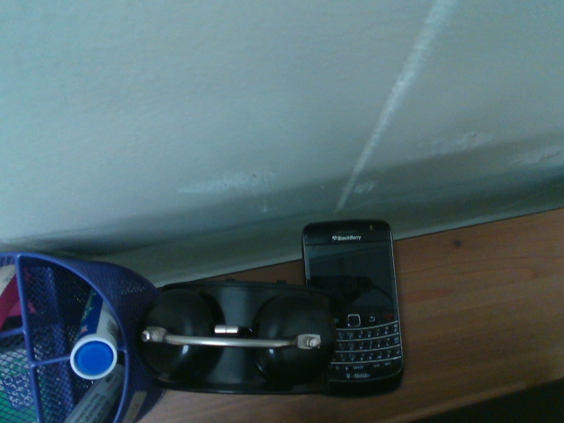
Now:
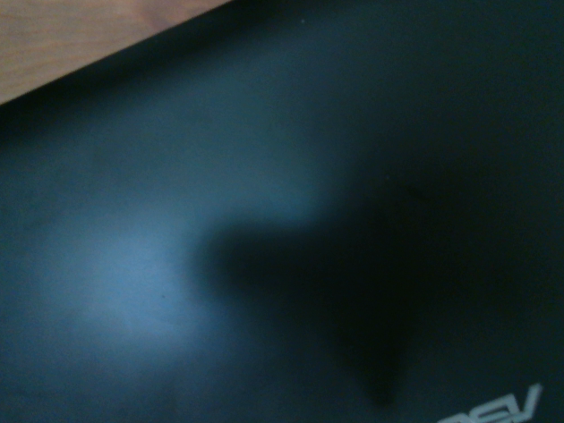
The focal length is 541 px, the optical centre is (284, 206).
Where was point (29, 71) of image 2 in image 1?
out of view
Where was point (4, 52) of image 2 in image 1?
out of view
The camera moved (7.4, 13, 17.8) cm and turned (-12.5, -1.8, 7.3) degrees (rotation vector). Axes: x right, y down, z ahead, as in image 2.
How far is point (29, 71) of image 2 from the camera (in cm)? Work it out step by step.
Same point in image 1: out of view, so can't triangulate
Estimated depth ≈ 18.8 cm
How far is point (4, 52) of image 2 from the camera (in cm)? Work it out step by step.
Same point in image 1: out of view, so can't triangulate
Estimated depth ≈ 18.8 cm
